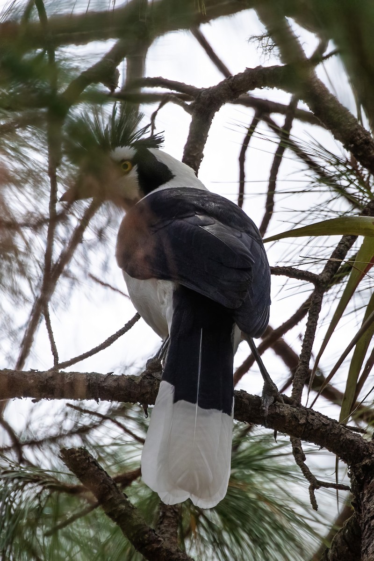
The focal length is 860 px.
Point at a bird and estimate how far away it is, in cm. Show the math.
Position in the image: (180, 297)
Endpoints: (135, 115), (222, 496)
Size in pixels = sqrt((222 - 135)^2 + (496 - 115)^2) = 391 px
Actual size: about 30.0 cm
Depth = focal length * actual size / size in pixels = 860 * 30.0 / 391 = 66.0 cm
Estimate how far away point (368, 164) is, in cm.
74.6
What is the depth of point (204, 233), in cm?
70.7
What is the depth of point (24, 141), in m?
0.410
